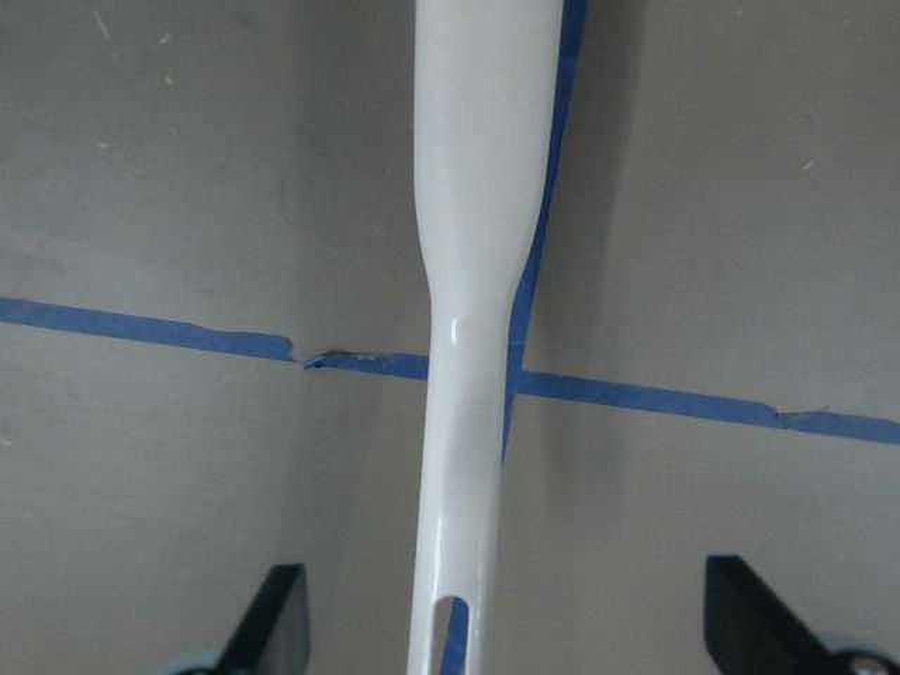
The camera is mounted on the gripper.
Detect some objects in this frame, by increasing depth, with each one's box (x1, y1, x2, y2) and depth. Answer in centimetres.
white plastic spoon: [408, 0, 562, 675]; 17.6 cm
blue tape: [502, 0, 588, 458]; 24.2 cm
blue tape: [0, 297, 295, 363]; 24.9 cm
blue tape: [309, 354, 900, 444]; 25.5 cm

